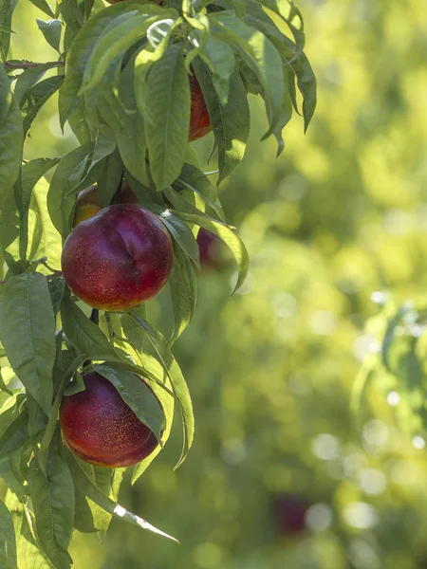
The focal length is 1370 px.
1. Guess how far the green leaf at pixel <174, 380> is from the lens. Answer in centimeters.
87.7
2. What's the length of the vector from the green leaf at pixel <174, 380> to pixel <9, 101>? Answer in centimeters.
20.9
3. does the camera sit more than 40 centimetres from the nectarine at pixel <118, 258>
yes
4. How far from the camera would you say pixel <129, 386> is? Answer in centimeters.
82.5
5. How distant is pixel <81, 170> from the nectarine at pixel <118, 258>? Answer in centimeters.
5.7
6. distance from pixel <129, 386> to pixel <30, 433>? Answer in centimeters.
6.5
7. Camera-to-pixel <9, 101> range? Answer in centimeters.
79.1
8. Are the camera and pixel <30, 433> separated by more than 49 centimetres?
yes
